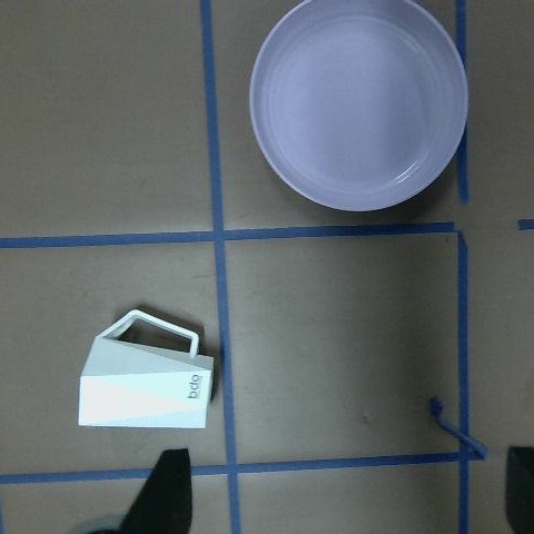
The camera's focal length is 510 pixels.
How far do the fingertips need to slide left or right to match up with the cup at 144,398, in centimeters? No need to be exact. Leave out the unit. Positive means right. -16
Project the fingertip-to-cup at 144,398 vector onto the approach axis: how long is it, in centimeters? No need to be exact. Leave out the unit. 28
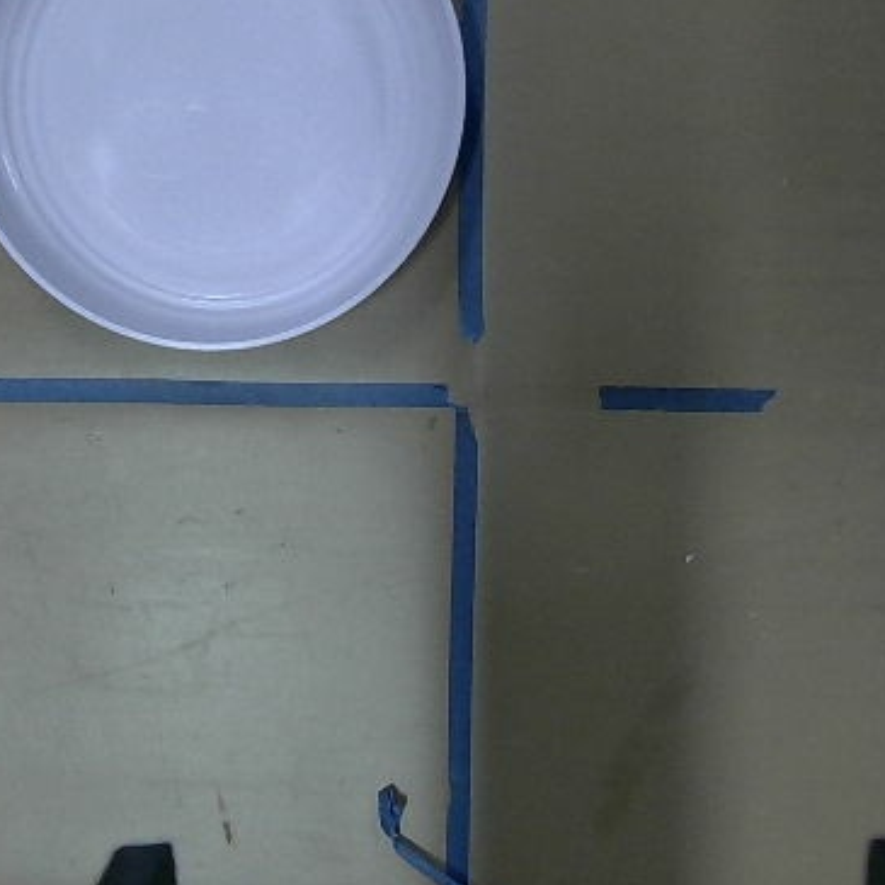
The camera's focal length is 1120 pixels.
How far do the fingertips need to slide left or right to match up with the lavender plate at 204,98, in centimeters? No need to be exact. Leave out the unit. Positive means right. -11
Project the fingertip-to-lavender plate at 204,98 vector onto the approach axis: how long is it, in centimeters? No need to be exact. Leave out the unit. 31
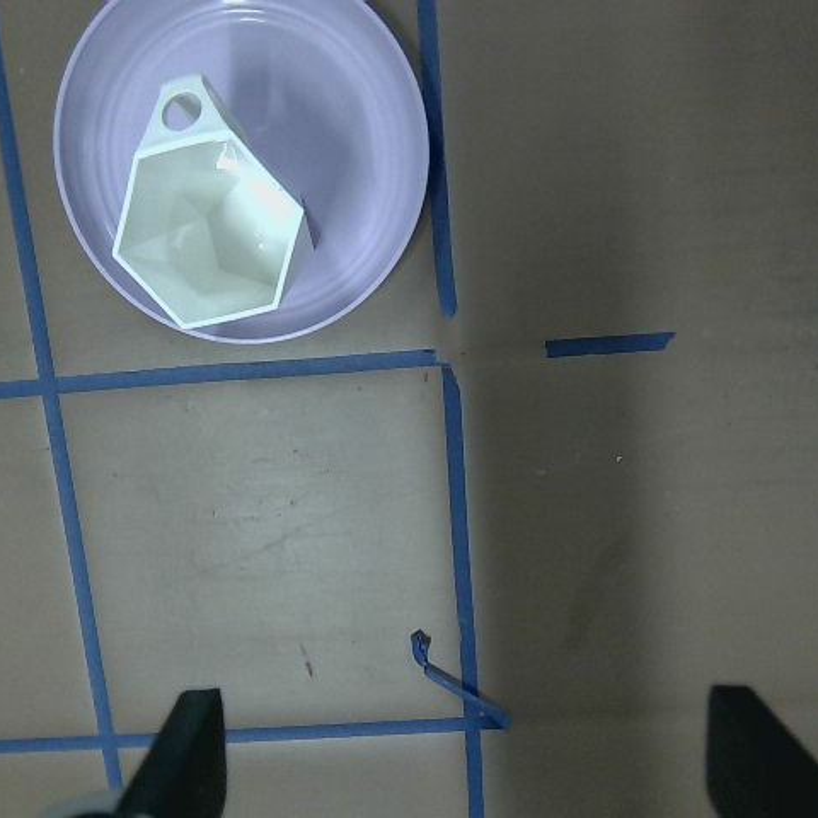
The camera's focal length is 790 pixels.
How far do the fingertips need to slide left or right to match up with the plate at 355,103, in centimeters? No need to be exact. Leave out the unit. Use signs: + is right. -4
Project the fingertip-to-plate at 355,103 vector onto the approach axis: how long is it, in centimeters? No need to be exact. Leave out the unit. 29
